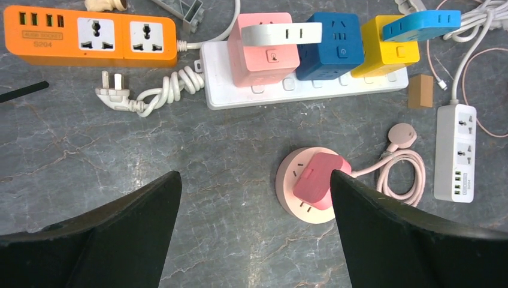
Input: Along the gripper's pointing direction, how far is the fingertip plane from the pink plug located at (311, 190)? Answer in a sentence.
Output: Only counting the approach direction, the pink plug located at (311, 190) is forward of the fingertip plane by 6.7 centimetres.
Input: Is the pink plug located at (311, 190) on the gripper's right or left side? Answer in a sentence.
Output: Relative to my fingers, the pink plug located at (311, 190) is on my right.
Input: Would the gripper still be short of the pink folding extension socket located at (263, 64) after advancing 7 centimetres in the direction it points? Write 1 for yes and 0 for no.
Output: 1
